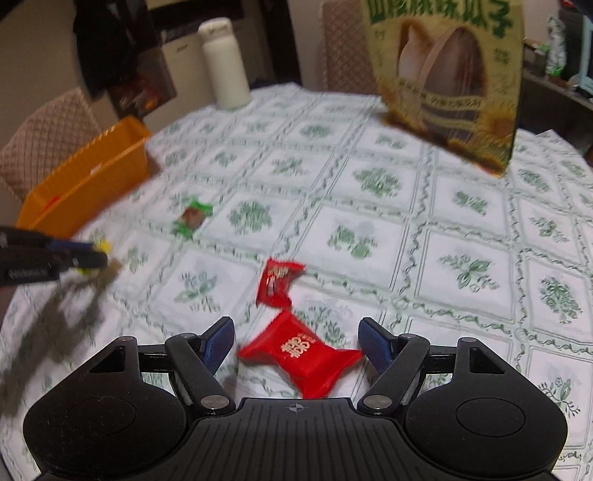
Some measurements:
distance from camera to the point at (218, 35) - 34.8 cm.
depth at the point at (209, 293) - 21.4 cm.
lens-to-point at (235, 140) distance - 37.2 cm.
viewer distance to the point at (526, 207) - 21.7 cm.
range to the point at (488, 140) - 23.3 cm.
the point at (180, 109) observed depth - 190.8 cm.
